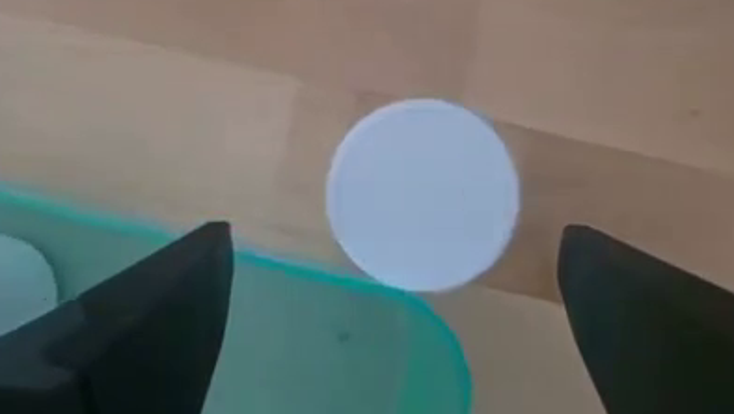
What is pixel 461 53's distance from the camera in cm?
18.2

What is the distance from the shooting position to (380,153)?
0.114m

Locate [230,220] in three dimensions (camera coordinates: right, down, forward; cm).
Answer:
(-4.2, 0.4, 18.5)

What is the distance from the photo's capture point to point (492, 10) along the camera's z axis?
0.181 m

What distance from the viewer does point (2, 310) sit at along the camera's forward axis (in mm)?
155

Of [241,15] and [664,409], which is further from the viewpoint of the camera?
[241,15]

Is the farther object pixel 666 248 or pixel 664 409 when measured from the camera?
pixel 666 248

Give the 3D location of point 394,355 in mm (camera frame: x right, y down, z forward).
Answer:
(8, 43, 182)

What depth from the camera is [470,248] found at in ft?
0.365

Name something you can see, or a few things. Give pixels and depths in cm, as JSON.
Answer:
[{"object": "pill bottle", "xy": [423, 196], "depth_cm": 11.2}, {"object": "basket", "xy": [438, 364], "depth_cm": 18.2}]

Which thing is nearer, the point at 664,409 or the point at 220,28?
the point at 664,409

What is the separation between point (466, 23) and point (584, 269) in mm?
106

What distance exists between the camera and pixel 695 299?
79 mm

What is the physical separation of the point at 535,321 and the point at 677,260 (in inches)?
1.74

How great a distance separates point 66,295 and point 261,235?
0.214 ft

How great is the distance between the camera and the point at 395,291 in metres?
0.181

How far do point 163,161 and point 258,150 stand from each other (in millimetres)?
31

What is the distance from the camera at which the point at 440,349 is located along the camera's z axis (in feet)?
0.596
